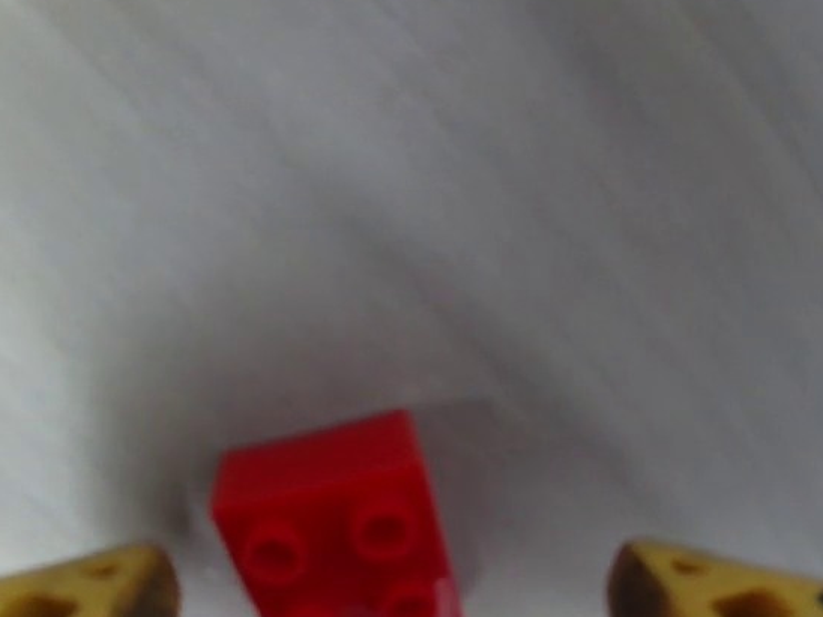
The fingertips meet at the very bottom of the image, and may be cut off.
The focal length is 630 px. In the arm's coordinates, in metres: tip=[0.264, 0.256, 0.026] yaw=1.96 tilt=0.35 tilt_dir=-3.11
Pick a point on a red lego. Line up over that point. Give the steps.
Red lego: pixel (328, 524)
Spot straight below the gripper: (413, 581)
Error right in the picture ≈ -0.013 m
Error up in the picture ≈ 0.014 m
Picture right, in the arm's axes = (cos(yaw), sin(yaw)) = (cos(1.96), sin(1.96)) = (-0.379, 0.925)
Picture up, in the arm's axes = (-sin(yaw), cos(yaw)) = (-0.925, -0.379)
Move = error right * picture right + error up * picture up = -0.013 * (-0.379, 0.925) + 0.014 * (-0.925, -0.379) = (-0.008, -0.017) m
Target = tip + move = (0.264, 0.256) + (-0.008, -0.017) = (0.256, 0.239) m
Distance to move = sqrt((-0.008)^2 + (-0.017)^2) = 0.019 m
Lined up before moving (within 0.02 m)? 0.019 < 0.02, so yes
